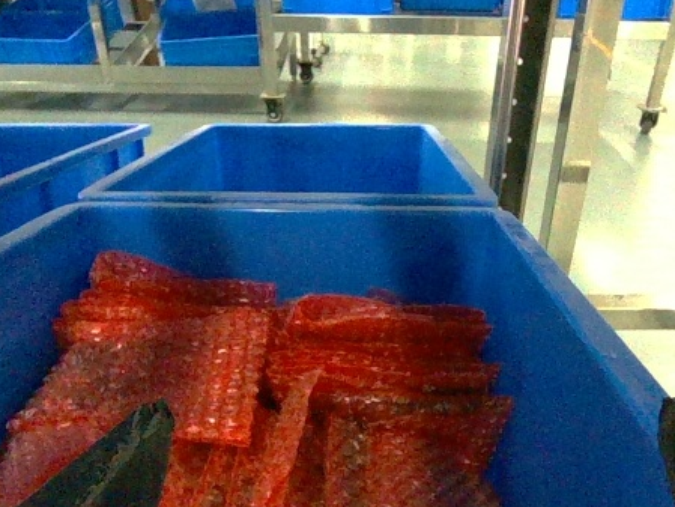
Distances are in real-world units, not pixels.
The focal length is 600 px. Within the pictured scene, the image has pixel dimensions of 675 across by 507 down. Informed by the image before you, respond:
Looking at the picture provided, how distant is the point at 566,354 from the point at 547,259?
0.098 metres

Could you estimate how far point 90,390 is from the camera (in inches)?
13.86

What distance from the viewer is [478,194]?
1.687 feet

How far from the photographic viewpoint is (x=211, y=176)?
867mm

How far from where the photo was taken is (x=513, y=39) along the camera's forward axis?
697 mm

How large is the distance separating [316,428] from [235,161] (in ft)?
2.131

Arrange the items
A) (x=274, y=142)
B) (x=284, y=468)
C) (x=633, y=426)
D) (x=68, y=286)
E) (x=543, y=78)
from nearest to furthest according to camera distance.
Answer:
1. (x=633, y=426)
2. (x=284, y=468)
3. (x=68, y=286)
4. (x=543, y=78)
5. (x=274, y=142)

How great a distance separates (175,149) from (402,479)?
52.8cm

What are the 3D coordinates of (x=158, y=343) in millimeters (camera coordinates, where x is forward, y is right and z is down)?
(383, -113, 58)

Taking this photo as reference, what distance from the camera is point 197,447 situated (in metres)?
0.319

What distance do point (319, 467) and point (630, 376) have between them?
0.540ft

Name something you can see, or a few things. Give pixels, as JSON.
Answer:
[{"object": "red bubble wrap", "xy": [316, 412]}]

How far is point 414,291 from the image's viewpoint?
1.605ft

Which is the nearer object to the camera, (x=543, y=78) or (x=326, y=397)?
(x=326, y=397)

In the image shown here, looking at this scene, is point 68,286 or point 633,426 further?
point 68,286

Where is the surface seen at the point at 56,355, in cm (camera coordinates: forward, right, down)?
(41.5, -19.2, 7.1)

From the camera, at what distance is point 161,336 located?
1.278ft

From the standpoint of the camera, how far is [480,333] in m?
0.396
